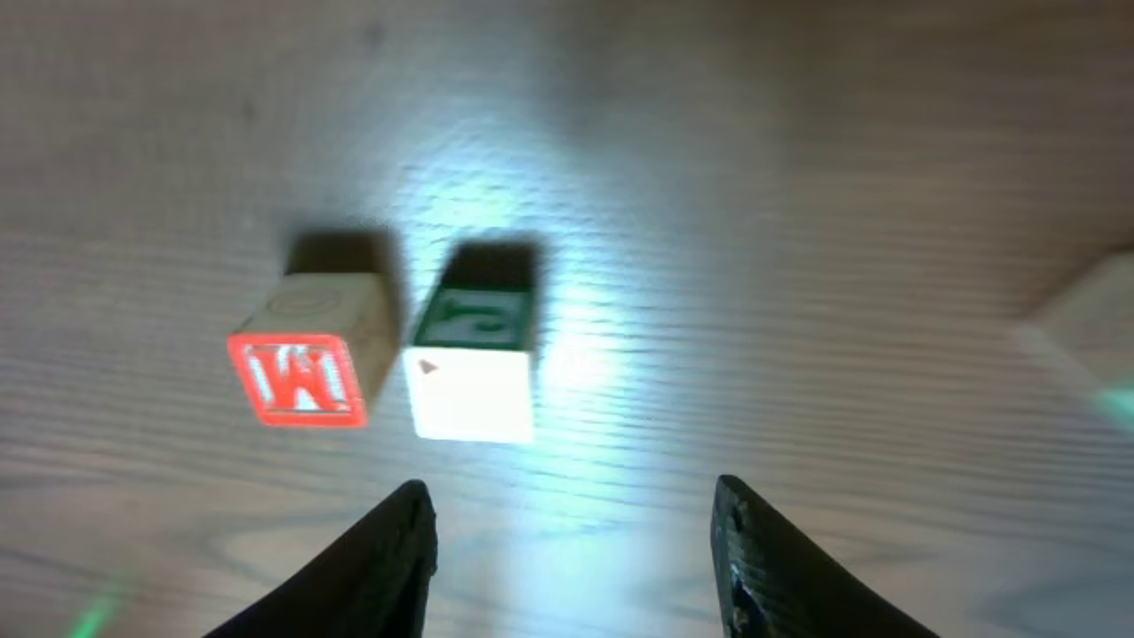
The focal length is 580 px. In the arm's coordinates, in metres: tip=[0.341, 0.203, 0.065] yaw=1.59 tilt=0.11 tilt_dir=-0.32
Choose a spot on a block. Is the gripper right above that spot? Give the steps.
Block: at (312, 346)
Where the gripper would land: (573, 300)
Error right in the image: about -0.062 m
Error up in the image: about 0.002 m
Image right, in the arm's axes = (cos(yaw), sin(yaw)) = (cos(1.59), sin(1.59)) = (-0.019, 1.000)
Image up, in the arm's axes = (-sin(yaw), cos(yaw)) = (-1.000, -0.019)
Move = error right * image right + error up * image up = -0.062 * (-0.019, 1.000) + 0.002 * (-1.000, -0.019) = (-0.001, -0.062) m
Goal = tip + move = (0.341, 0.203) + (-0.001, -0.062) = (0.340, 0.141) m
Length of the move = sqrt((-0.001)^2 + (-0.062)^2) = 0.062 m
Lined up (within 0.02 m)? 0.062 >= 0.02, so no
